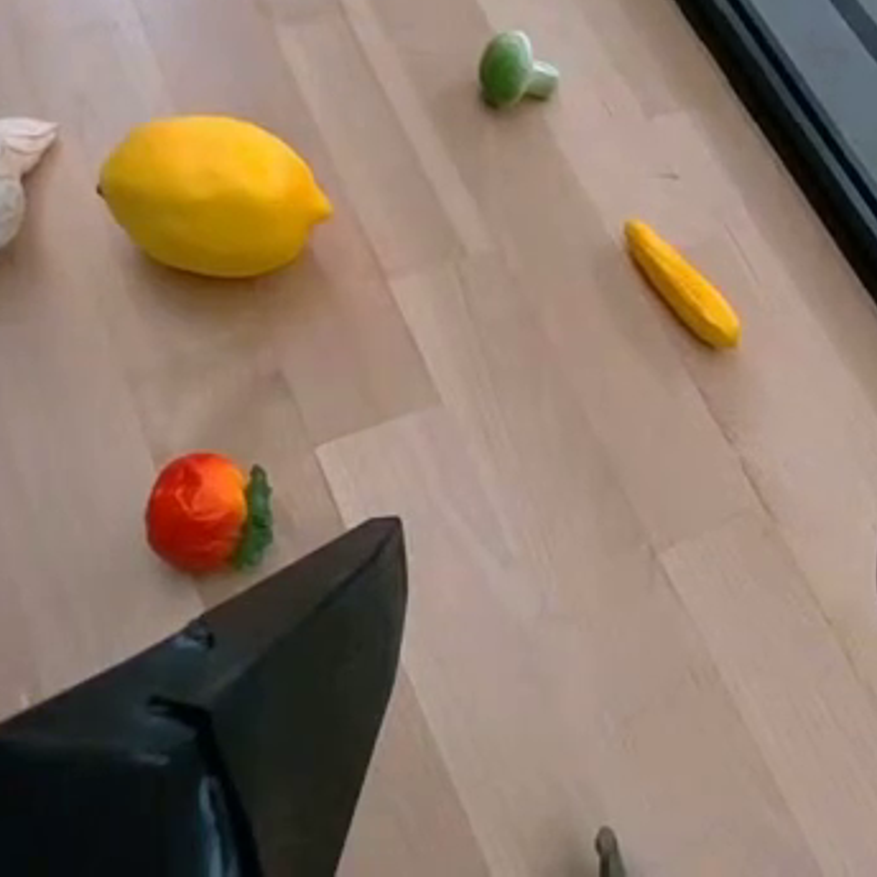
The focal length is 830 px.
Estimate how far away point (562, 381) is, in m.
0.310
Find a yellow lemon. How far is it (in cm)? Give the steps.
Pixel: (215, 200)
Edges: (150, 257), (271, 136)
Span in the image = √((271 − 150)² + (257 − 136)²) = 171 px
Actual span ≈ 5.6 cm
Depth = focal length × actual span / span in the image = 830 × 5.6 / 171 = 27.2 cm
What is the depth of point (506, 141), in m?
0.350
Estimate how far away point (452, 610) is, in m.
0.268
